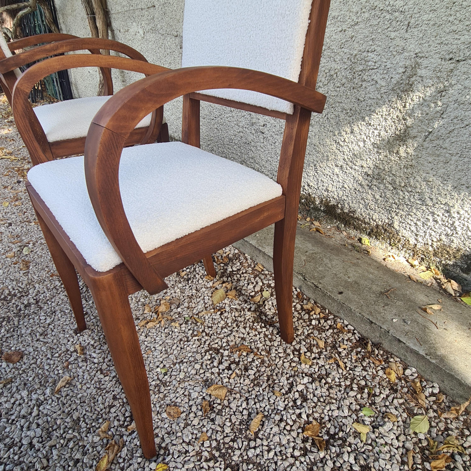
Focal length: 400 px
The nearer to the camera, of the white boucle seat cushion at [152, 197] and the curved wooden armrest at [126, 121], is the curved wooden armrest.
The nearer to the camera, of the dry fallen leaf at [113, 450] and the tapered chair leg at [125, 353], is the tapered chair leg.
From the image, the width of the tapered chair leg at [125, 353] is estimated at 5.5 centimetres.
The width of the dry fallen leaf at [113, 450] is 3.2 centimetres.
